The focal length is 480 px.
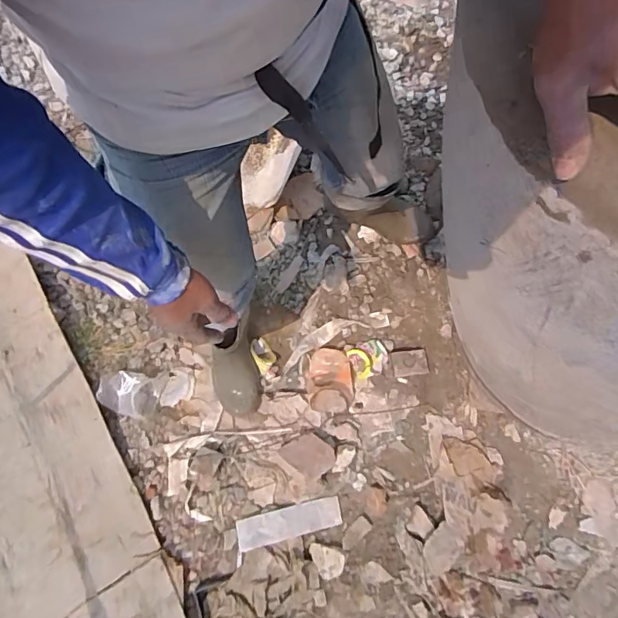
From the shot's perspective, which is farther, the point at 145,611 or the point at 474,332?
the point at 145,611

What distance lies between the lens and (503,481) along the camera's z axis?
110.7 cm

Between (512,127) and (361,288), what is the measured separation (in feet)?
2.901

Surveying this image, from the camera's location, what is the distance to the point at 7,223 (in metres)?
0.345

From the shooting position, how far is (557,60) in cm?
26.2

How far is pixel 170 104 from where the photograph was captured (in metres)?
0.416

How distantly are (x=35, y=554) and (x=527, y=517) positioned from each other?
1053 mm

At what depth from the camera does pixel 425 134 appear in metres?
1.272

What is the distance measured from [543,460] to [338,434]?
0.472 metres

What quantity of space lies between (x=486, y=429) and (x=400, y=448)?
207 mm

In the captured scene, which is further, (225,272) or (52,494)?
(52,494)

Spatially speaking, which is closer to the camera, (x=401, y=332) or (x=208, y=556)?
(x=208, y=556)

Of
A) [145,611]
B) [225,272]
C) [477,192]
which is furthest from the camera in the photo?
[145,611]

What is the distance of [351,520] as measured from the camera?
3.637ft

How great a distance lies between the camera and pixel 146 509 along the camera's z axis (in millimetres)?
1088

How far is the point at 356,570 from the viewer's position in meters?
1.073

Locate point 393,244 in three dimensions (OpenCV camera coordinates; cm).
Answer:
(21.8, -17.0, 122.0)

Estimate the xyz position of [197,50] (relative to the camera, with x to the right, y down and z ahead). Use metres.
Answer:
(-0.084, -0.195, 0.341)

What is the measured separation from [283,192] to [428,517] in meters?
0.848

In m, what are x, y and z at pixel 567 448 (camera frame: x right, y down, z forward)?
(0.591, 0.315, 1.115)

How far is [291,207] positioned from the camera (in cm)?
125.0

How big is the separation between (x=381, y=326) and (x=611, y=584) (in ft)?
2.380

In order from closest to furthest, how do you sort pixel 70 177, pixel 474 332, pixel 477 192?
1. pixel 70 177
2. pixel 477 192
3. pixel 474 332
